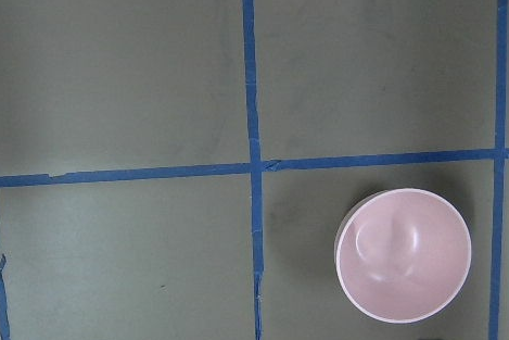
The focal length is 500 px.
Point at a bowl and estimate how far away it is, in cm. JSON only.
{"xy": [402, 248], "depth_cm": 47.8}
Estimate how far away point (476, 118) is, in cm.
47.4
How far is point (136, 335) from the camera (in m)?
0.482
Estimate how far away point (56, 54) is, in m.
0.441
